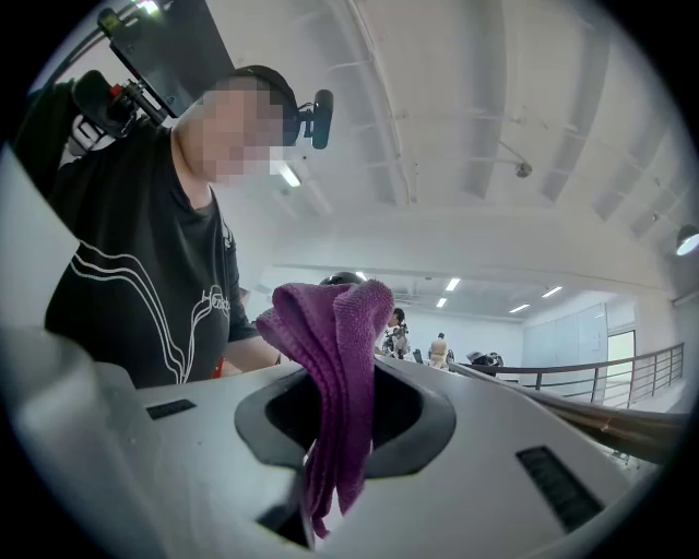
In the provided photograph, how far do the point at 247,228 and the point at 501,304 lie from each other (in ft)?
27.50

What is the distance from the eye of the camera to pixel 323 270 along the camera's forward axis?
126.35 inches

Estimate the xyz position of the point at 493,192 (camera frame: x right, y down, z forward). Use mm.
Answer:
(2452, -1429, 2111)

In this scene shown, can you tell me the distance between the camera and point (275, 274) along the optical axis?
12.951 feet

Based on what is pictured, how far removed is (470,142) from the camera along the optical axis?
5.263 ft

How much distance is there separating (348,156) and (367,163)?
305mm

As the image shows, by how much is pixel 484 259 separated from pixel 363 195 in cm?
233.4

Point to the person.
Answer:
[142,283]

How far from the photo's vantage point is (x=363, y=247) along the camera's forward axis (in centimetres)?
294.5

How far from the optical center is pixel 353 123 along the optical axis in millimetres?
1741

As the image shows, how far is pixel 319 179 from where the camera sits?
106.29 inches

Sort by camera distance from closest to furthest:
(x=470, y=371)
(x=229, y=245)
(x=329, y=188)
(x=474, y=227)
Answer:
(x=229, y=245) → (x=470, y=371) → (x=474, y=227) → (x=329, y=188)

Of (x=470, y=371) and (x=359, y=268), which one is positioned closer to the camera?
(x=470, y=371)

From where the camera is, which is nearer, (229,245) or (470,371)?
(229,245)

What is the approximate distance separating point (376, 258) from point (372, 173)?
1.42m

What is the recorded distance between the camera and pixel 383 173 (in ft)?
7.78

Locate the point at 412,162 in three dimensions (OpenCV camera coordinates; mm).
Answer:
(890, -1617, 1986)

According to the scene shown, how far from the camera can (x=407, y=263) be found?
8.394 feet
